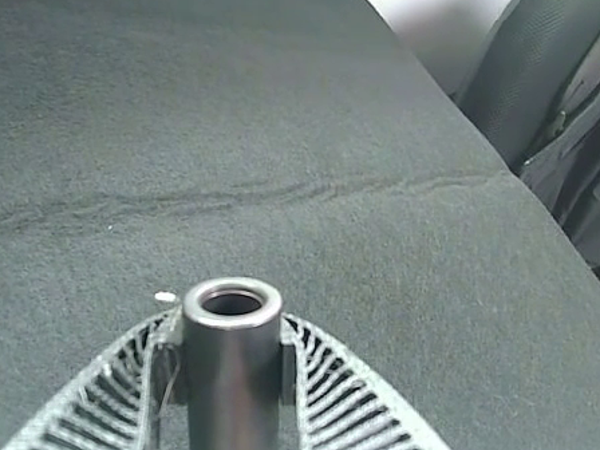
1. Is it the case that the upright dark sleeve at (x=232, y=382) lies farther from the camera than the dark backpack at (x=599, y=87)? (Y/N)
N
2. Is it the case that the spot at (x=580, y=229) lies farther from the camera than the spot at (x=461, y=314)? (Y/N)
Y
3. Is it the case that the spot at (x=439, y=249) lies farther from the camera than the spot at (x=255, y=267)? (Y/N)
Y
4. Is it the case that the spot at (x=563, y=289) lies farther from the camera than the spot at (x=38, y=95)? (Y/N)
Y
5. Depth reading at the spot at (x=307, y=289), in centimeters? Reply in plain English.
29.9 cm.
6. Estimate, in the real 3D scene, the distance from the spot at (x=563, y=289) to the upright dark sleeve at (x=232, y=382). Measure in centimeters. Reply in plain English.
Straight line: 35.4 cm.
